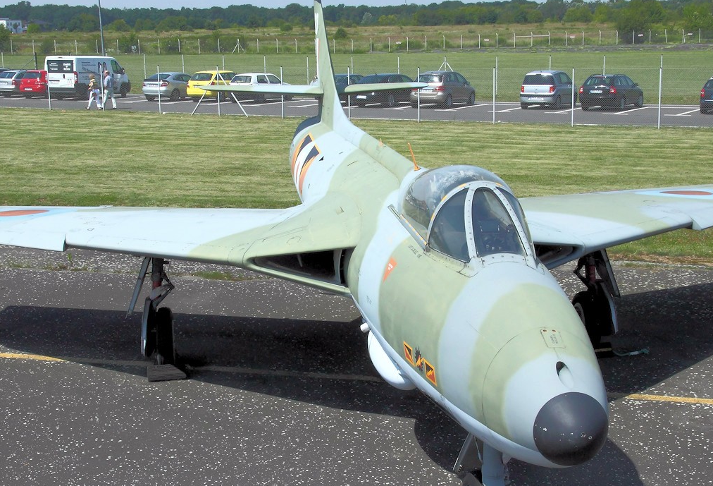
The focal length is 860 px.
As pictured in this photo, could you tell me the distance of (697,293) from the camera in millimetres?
12665

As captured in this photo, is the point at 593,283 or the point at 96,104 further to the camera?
the point at 96,104

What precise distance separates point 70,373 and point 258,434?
2.90 metres

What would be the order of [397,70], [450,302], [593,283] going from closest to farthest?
[450,302] < [593,283] < [397,70]

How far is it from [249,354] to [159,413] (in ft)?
6.08

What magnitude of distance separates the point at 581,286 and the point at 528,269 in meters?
6.68

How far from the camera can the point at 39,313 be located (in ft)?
40.1

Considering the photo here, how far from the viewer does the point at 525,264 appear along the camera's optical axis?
6.66m

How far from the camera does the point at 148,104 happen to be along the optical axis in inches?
1796

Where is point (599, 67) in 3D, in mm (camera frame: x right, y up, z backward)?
(17813, 12870, -63194)

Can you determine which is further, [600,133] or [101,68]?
[101,68]

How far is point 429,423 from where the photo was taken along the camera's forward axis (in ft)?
28.7

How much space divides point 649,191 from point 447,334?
747 centimetres

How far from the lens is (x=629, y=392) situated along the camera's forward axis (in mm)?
9440

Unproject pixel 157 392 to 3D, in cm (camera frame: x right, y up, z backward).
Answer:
(-224, -168, -960)

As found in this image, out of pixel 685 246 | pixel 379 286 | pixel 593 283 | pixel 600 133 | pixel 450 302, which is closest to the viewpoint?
pixel 450 302

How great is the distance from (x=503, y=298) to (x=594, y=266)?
16.9ft

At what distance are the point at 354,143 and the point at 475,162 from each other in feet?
43.4

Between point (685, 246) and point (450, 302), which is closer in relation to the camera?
point (450, 302)

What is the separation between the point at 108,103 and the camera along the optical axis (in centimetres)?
4511

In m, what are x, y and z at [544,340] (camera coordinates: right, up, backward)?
(1.26, -0.65, -5.74)

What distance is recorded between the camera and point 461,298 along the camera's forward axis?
6406 mm

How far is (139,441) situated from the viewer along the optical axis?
330 inches
